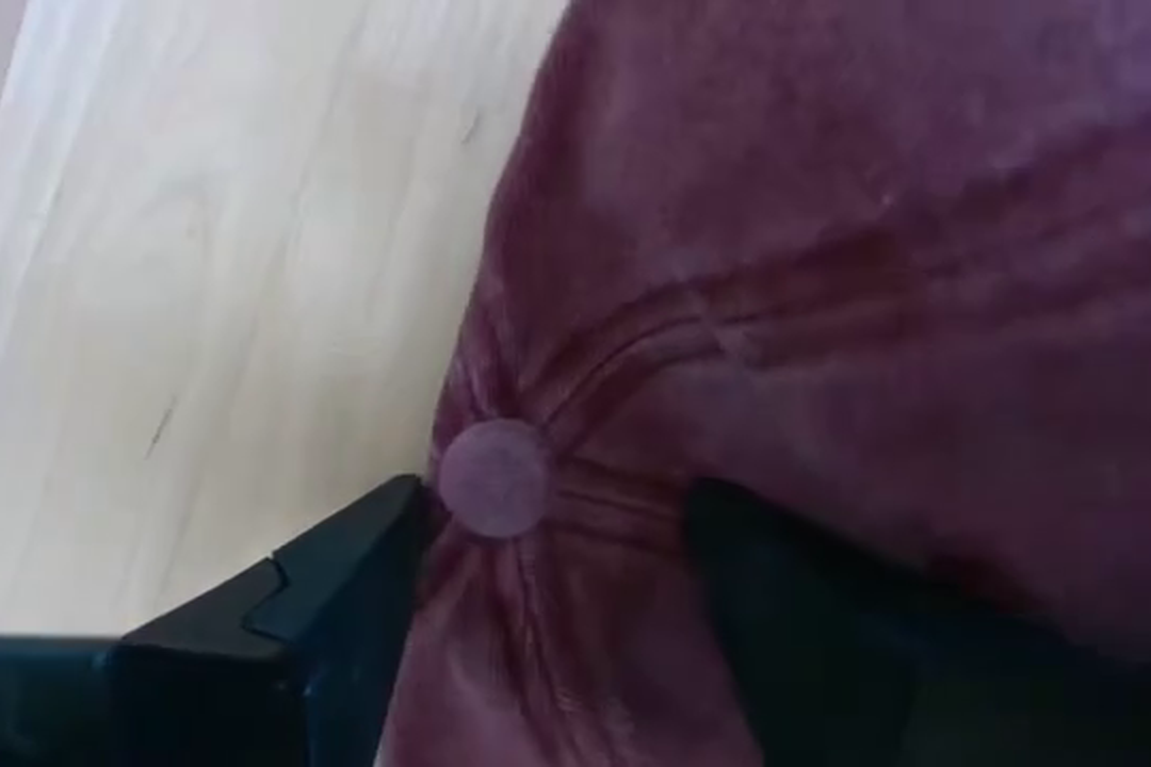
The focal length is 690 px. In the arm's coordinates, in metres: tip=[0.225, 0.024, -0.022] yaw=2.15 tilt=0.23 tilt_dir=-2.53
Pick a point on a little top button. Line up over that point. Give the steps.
Little top button: at (495, 478)
Spot straight below the gripper: (553, 511)
Offset right in the picture ~ -0.009 m
Offset up in the picture ~ 0.008 m
Picture right, in the arm's axes = (cos(yaw), sin(yaw)) = (cos(2.15), sin(2.15)) = (-0.547, 0.837)
Picture up, in the arm's axes = (-sin(yaw), cos(yaw)) = (-0.837, -0.547)
Move = offset right * picture right + offset up * picture up = -0.009 * (-0.547, 0.837) + 0.008 * (-0.837, -0.547) = (-0.002, -0.012) m
New position = tip + move = (0.225, 0.024) + (-0.002, -0.012) = (0.223, 0.012) m
Distance to move = sqrt((-0.002)**2 + (-0.012)**2) = 0.012 m
Lined up before moving (within 0.02 m)? 0.012 < 0.02, so yes
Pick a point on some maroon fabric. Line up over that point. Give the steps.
Maroon fabric: at (817, 305)
Spot straight below the gripper: (553, 511)
Offset right in the picture ~ 0.032 m
Offset up in the picture ~ 0.032 m
Picture right, in the arm's axes = (cos(yaw), sin(yaw)) = (cos(2.15), sin(2.15)) = (-0.547, 0.837)
Picture up, in the arm's axes = (-sin(yaw), cos(yaw)) = (-0.837, -0.547)
Move = offset right * picture right + offset up * picture up = 0.032 * (-0.547, 0.837) + 0.032 * (-0.837, -0.547) = (-0.044, 0.009) m
New position = tip + move = (0.225, 0.024) + (-0.044, 0.009) = (0.181, 0.033) m
Distance to move = sqrt((-0.044)**2 + 0.009**2) = 0.045 m
Lined up before moving (within 0.02 m)? 0.045 >= 0.02, so no
